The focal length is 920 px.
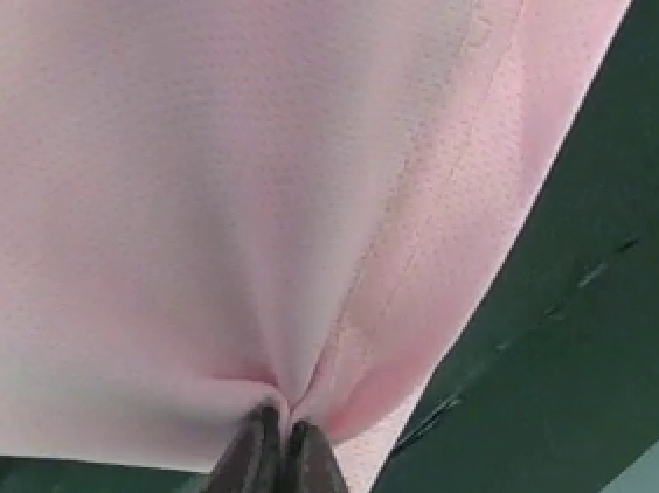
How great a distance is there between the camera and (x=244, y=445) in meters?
0.127

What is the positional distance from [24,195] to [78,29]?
0.023 metres

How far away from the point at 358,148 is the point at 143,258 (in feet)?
0.117

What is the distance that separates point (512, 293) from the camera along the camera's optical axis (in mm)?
161

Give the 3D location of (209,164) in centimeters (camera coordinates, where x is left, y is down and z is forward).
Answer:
(1.7, -1.1, 13.1)

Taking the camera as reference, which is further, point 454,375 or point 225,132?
point 454,375

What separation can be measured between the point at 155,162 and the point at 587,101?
0.224ft

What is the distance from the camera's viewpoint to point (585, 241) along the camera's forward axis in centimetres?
16.1

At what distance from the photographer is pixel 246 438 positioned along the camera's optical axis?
0.131m

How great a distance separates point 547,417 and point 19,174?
111mm

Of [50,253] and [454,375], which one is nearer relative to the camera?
[50,253]

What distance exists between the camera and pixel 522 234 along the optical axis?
0.155 m

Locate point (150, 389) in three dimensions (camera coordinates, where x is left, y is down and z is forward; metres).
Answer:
(0.027, 0.022, 0.139)

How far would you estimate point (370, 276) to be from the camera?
14.5 cm

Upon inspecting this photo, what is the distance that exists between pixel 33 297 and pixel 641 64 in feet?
0.326

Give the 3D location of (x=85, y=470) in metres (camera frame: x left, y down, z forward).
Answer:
(0.040, 0.037, 0.147)

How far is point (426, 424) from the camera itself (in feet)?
0.553

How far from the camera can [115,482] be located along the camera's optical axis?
0.494 ft

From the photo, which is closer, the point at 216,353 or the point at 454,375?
the point at 216,353

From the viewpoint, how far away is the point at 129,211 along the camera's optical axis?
0.426 ft

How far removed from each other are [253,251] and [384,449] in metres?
0.042
